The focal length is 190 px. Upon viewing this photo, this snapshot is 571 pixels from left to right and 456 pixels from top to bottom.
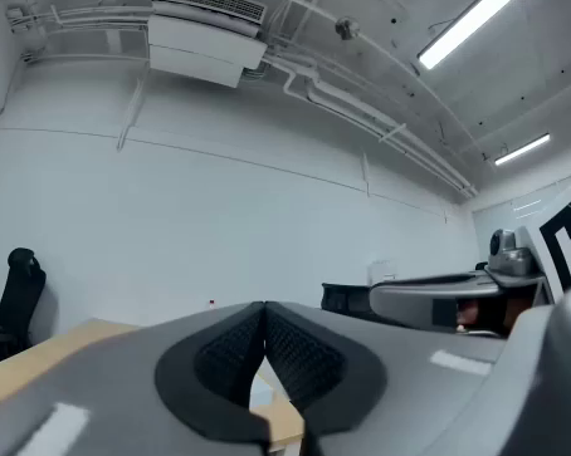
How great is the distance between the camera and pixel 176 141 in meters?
1.32

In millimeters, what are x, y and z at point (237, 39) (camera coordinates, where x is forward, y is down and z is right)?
(1034, -1464, -345)

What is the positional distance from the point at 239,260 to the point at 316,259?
0.70 metres

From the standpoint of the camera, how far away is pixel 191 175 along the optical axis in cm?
134.2

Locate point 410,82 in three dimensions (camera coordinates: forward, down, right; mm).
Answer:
(2168, -2162, 1983)

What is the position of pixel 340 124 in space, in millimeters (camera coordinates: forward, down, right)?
(2360, -1402, 778)

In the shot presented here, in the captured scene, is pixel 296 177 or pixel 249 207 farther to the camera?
pixel 296 177

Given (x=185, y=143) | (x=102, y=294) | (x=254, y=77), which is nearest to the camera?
(x=102, y=294)

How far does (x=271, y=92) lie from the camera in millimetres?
1944

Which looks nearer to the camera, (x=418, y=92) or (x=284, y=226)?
(x=284, y=226)

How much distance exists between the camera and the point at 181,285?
1179 mm

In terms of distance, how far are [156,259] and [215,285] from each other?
1.491ft

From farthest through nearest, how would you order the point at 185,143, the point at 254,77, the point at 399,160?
the point at 399,160 > the point at 254,77 > the point at 185,143

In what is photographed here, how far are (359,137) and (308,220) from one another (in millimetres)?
1663

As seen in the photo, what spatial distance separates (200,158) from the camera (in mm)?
1395

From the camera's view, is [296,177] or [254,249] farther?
[296,177]

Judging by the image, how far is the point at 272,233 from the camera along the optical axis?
1572mm

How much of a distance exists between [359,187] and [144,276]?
2.32m

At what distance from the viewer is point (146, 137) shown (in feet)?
3.94

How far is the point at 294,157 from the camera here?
186.3 cm

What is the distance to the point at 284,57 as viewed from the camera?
133.0 cm

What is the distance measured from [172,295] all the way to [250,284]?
22.31 inches

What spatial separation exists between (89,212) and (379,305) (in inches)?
64.86
